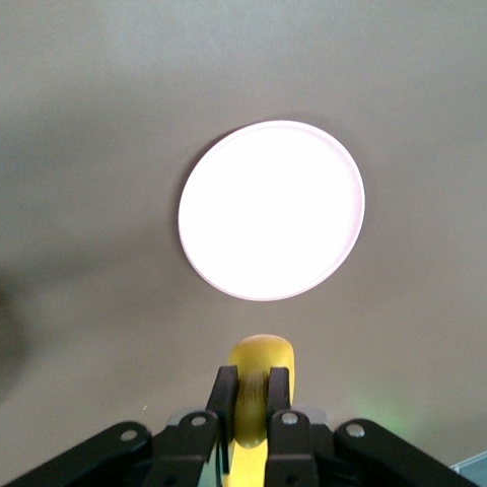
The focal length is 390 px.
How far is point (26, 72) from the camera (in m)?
0.318
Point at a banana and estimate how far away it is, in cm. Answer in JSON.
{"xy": [259, 357], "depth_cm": 16.4}
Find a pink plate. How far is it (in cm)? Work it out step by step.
Position in the image: (271, 209)
Edge pixels: (203, 278), (339, 143)
Apparent span = √((339 − 203)² + (278 − 143)²) = 192 px
True span ≈ 19.7 cm
Distance from the camera = focal length × true span / apparent span = 390 × 19.7 / 192 = 40.0 cm
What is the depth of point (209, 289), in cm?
44.8
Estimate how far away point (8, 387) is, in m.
0.438
